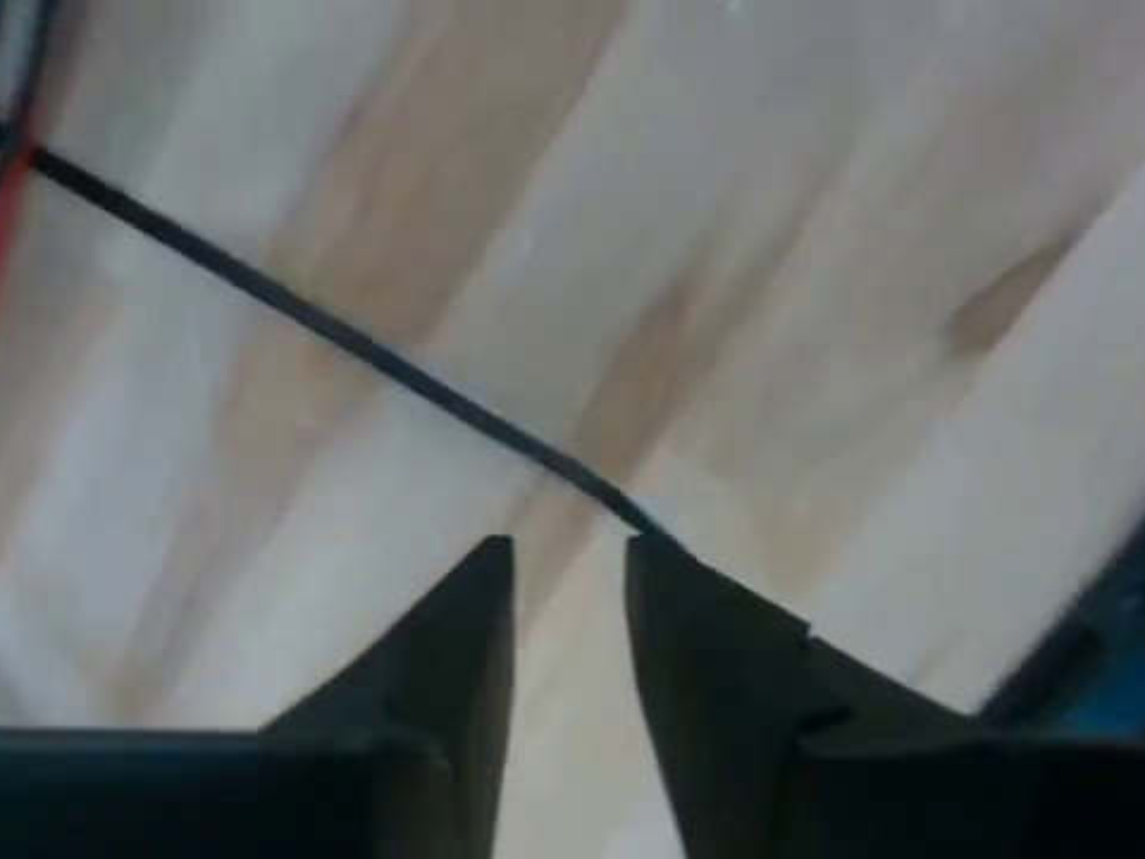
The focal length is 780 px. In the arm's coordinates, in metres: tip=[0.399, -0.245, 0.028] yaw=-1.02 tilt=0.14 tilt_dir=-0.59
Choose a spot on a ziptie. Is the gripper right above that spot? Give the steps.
Ziptie: pixel (320, 332)
Spot straight below the gripper: (531, 501)
Error right in the image: about -0.034 m
Error up in the image: about 0.030 m
Image right, in the arm's axes = (cos(yaw), sin(yaw)) = (cos(-1.02), sin(-1.02)) = (0.523, -0.852)
Image up, in the arm's axes = (-sin(yaw), cos(yaw)) = (0.852, 0.523)
Move = error right * image right + error up * image up = -0.034 * (0.523, -0.852) + 0.030 * (0.852, 0.523) = (0.008, 0.045) m
Target = tip + move = (0.399, -0.245) + (0.008, 0.045) = (0.407, -0.200) m
Length of the move = sqrt(0.008^2 + 0.045^2) = 0.046 m
Lined up (within 0.02 m)? 0.046 >= 0.02, so no
